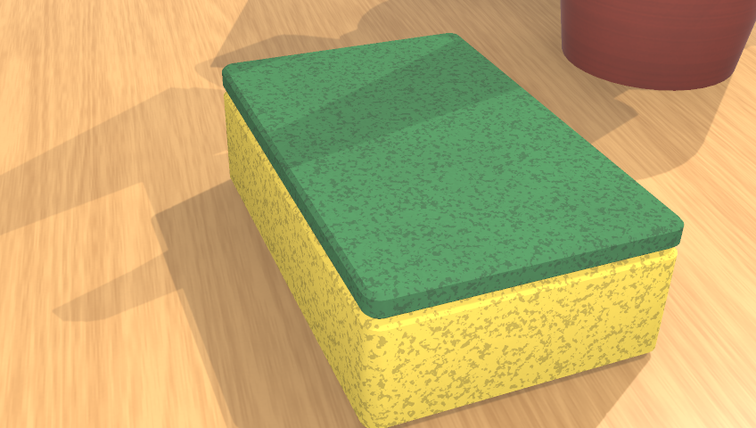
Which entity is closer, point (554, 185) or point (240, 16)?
point (554, 185)

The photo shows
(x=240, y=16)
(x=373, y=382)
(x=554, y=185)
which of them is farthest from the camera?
(x=240, y=16)

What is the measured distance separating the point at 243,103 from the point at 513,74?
13.1cm

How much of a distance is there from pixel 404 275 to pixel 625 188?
0.057 m

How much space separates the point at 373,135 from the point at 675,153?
114 millimetres

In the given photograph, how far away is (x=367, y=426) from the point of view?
0.605ft

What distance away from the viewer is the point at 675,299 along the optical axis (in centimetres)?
22.5

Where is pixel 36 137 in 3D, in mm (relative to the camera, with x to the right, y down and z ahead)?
(-104, -23, 285)

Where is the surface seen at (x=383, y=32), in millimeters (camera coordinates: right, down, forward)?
(2, -70, 361)

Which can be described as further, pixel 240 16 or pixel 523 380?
pixel 240 16

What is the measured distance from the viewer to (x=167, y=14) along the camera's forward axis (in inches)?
14.63

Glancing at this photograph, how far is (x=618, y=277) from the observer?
0.188 metres

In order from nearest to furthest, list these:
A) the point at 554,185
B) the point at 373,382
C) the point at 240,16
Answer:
the point at 373,382 → the point at 554,185 → the point at 240,16

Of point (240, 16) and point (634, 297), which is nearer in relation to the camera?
point (634, 297)

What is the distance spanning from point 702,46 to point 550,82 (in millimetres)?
51

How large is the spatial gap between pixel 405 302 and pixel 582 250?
0.123 ft

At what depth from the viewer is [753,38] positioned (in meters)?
0.363

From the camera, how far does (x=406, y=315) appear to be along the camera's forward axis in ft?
0.567

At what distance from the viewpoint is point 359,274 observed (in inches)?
6.76

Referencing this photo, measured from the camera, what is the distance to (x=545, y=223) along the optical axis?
7.37 inches

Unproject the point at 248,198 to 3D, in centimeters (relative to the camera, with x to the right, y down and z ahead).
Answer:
(-3.4, -0.4, 24.6)

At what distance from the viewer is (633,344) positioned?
0.202 meters

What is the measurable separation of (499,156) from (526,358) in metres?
0.046
